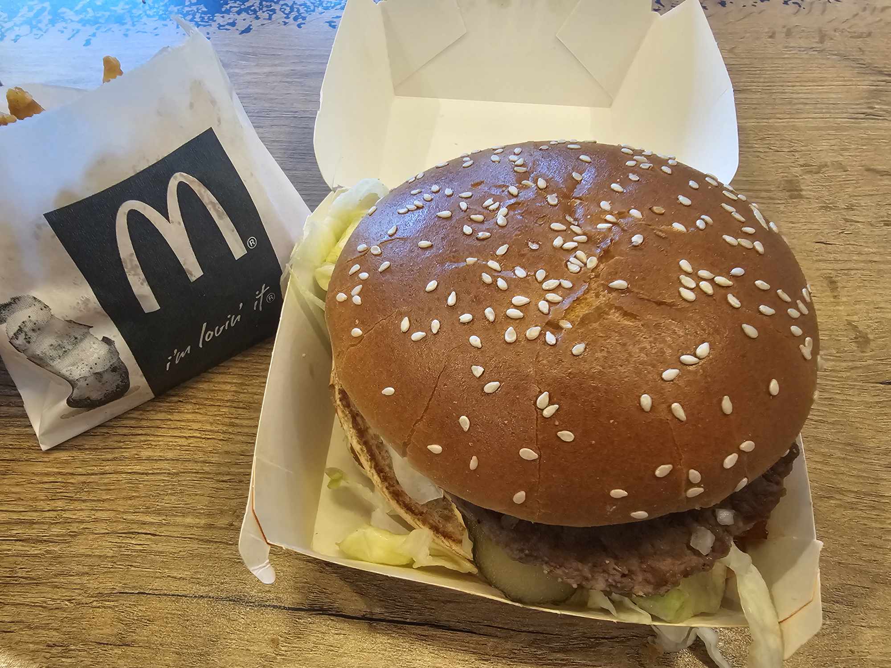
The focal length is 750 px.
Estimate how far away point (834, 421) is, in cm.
23.2
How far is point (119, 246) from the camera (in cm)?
21.3
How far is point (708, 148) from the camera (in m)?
0.266
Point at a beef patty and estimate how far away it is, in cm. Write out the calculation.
Pixel: (635, 540)
Endpoints: (512, 556), (769, 514)
Size in the image = √((769 - 512)² + (556 - 514)²) = 260 px
True size ≈ 6.4 cm
Distance from the camera = focal length × true size / size in the image = 750 × 6.4 / 260 = 18.5 cm
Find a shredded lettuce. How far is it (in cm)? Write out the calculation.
Pixel: (400, 549)
Endpoints: (341, 540), (471, 564)
Size in the image = √((471 - 341)² + (564 - 540)²) = 132 px
True size ≈ 3.6 cm
Distance from the camera = focal length × true size / size in the image = 750 × 3.6 / 132 = 20.5 cm
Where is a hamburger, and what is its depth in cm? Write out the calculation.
Pixel: (574, 366)
Endpoints: (350, 234), (781, 490)
Size in the image = √((781 - 350)² + (490 - 234)²) = 501 px
True size ≈ 11.9 cm
Distance from the camera = focal length × true size / size in the image = 750 × 11.9 / 501 = 17.8 cm
